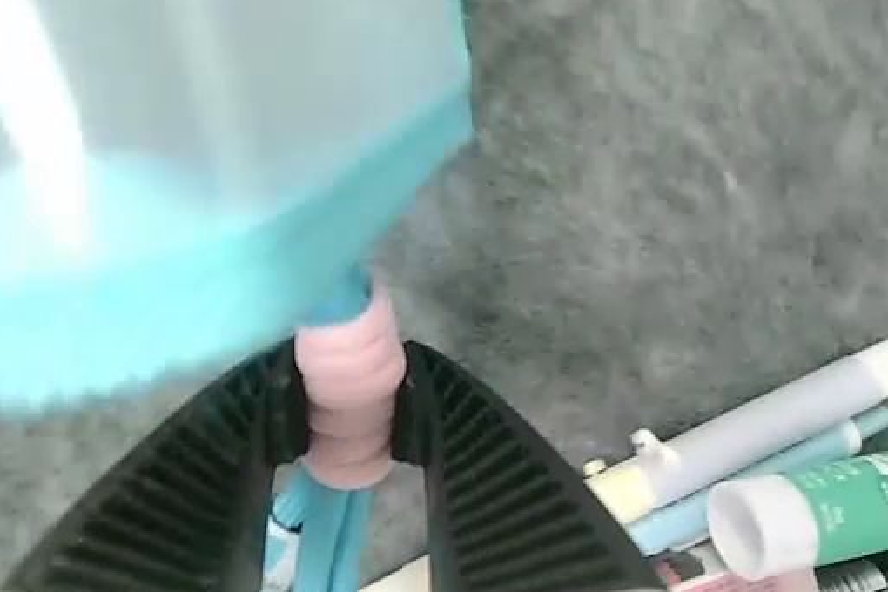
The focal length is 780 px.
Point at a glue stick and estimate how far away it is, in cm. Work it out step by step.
Location: (841, 505)
Edges: (819, 462), (838, 561)
Apparent size = sqrt((838 - 819)**2 + (561 - 462)**2) = 101 px
Real size ~ 2.1 cm
Distance from the camera = focal length * real size / apparent size = 780 * 2.1 / 101 = 16.2 cm
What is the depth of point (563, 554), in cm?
8.7
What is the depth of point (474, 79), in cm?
17.5
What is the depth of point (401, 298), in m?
0.178
